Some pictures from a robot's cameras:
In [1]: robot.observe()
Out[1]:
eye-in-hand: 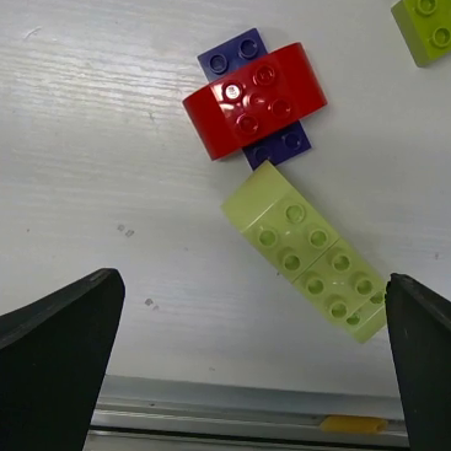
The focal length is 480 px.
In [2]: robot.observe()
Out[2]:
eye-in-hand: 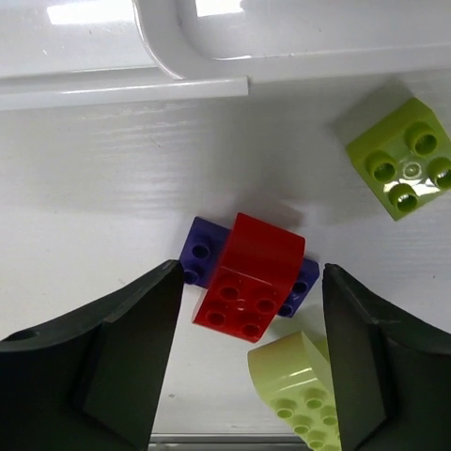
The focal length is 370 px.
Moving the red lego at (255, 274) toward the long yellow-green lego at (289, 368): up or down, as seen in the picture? Down.
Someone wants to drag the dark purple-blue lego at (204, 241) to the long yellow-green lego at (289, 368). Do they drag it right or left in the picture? Right.
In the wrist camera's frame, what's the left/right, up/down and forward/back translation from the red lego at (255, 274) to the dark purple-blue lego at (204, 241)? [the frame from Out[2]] 2.2 cm left, then 1.3 cm up, then 1.1 cm forward.
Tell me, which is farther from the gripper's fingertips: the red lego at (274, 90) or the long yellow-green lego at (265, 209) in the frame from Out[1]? The red lego.
